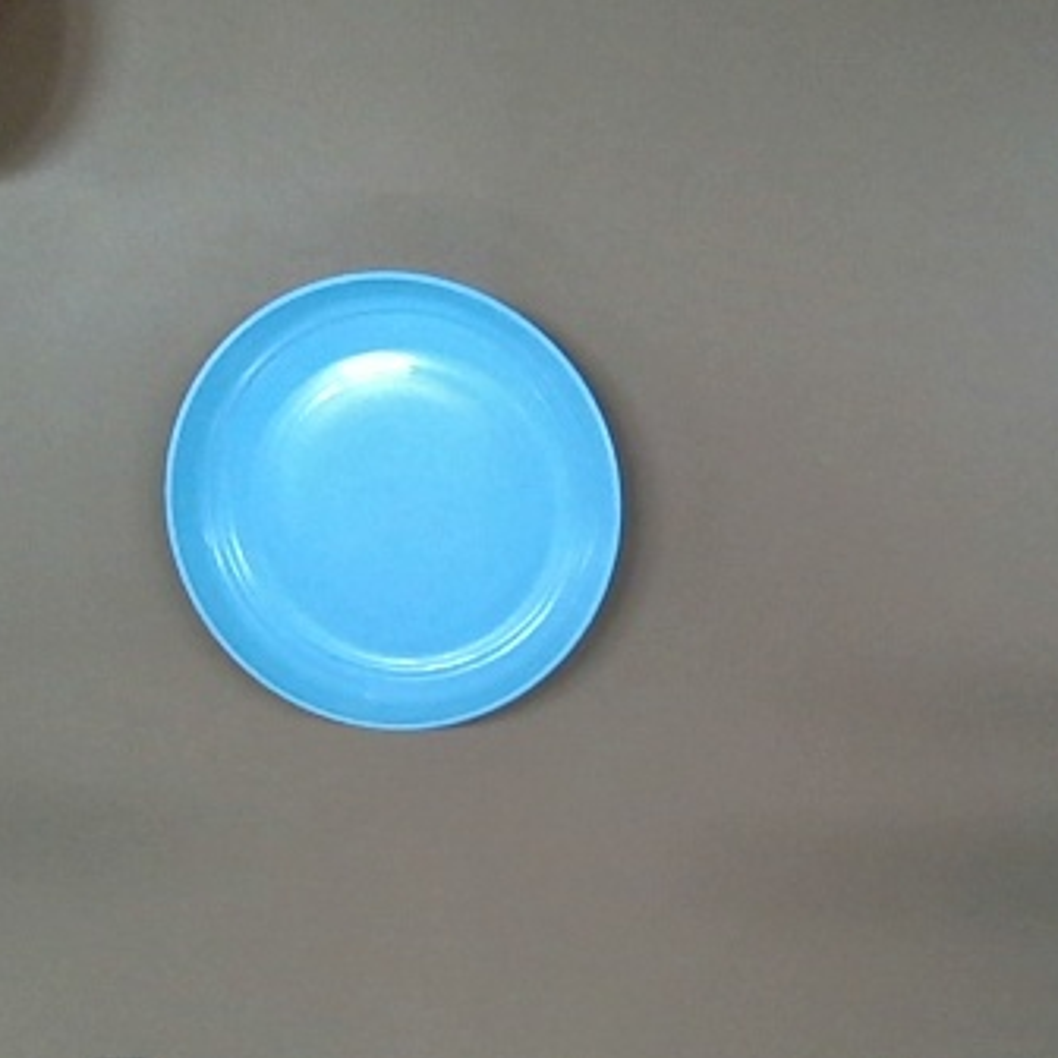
(1) Edge to edge, how wide is the blue plate? Roughly is fine.
Solution: Approx. 20 cm
(2) From where this photo was taken, how far away is the blue plate? Roughly is fine.
Solution: Approx. 54 cm
